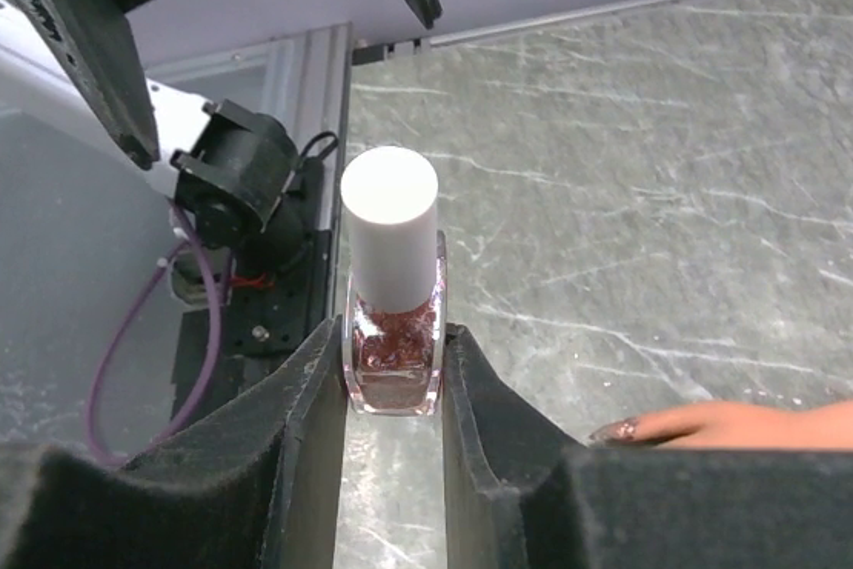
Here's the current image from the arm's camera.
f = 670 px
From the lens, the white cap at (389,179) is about 0.107 meters away.
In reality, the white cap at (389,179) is 0.015 meters wide.
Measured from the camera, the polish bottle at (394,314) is 0.127 meters away.
